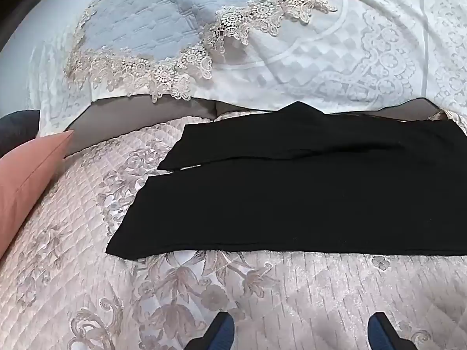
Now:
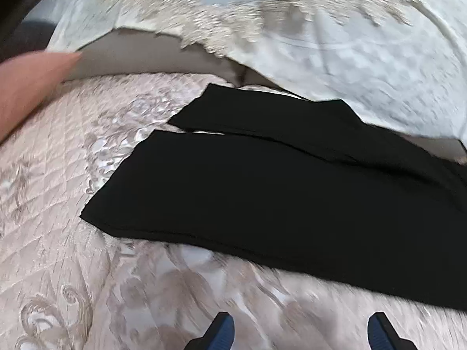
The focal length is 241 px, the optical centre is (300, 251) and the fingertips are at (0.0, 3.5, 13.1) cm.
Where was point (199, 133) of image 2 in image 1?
[184, 169]
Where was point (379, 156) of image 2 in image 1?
[331, 140]
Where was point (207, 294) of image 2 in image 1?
[197, 279]
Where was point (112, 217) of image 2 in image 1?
[130, 247]
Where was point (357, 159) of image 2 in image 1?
[310, 150]
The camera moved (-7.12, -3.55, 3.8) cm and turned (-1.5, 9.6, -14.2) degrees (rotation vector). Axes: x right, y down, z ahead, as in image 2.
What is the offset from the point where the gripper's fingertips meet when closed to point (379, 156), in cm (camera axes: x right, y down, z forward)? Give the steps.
Match in image 1: (331, 140)
Lens distortion: large, but it has little effect on this depth
Without the rotation = (331, 140) rotated by (1.5, -9.6, 14.2) degrees = (318, 140)
Disparity in x = 318 - 379 = -61 px
Pixels from centre = 318 - 300 = 18 px
Depth = (focal length * move right - pixels from centre * move ahead) / disparity = (241 * (-7.12) - 18 * 3.8) / (-61) = (-1715.92 - 68.4) / (-61) = -1784.32 / (-61) = 29.3 cm
Right of the camera ~ 10.5 cm
Down from the camera ~ -12.7 cm
From the fingertips = (right, down, depth) - fingertips = (10.5, -12.7, 29.3) - (0.0, 3.5, 13.1) = (10.5, -16.2, 16.2) cm
Between the fingers? no
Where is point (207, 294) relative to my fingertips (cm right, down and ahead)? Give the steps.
Match in image 1: (197, 279)
Lens distortion: too large to triangulate
Estimated depth ~ 14.2 cm
Right of the camera ~ -5.8 cm
Down from the camera ~ 2.7 cm
From the fingertips = (right, down, depth) - fingertips = (-5.8, 2.7, 14.2) - (0.0, 3.5, 13.1) = (-5.8, -0.8, 1.1) cm
Between the fingers? no
